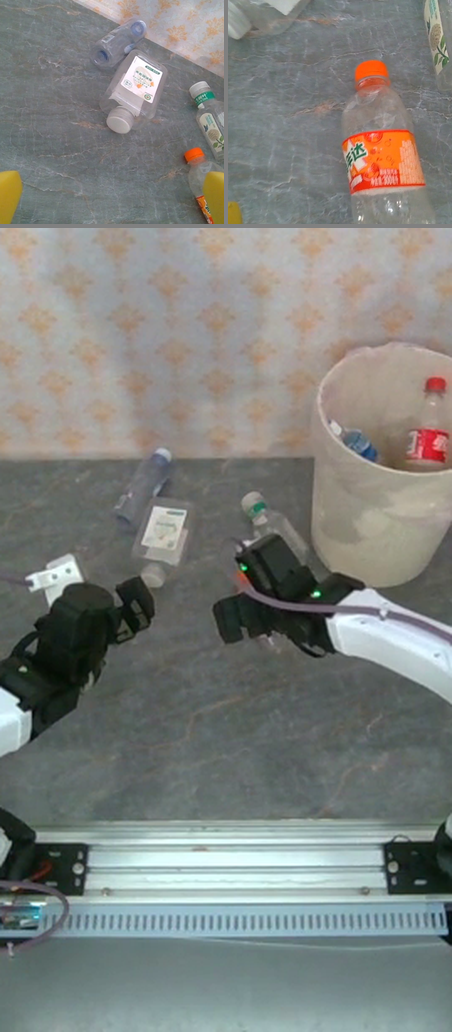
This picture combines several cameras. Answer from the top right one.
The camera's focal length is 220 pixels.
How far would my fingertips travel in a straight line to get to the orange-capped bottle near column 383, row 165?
Around 6.0 centimeters, I'd say.
